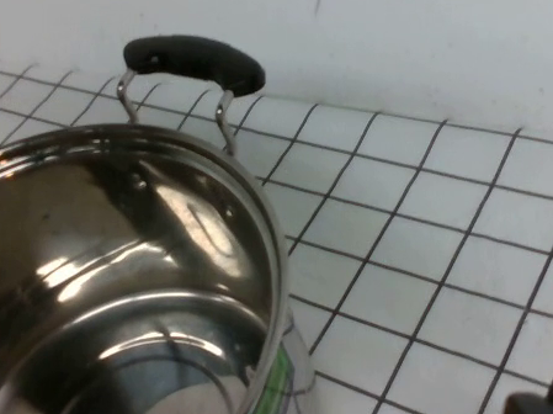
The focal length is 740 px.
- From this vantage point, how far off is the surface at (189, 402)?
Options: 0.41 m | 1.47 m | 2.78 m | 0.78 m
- 0.41 m
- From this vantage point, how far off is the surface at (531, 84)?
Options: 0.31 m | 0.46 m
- 0.46 m
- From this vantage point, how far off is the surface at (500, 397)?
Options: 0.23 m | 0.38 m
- 0.38 m
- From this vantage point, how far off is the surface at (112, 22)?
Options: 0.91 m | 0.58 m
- 0.58 m
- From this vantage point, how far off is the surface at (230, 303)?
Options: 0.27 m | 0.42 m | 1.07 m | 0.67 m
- 0.42 m
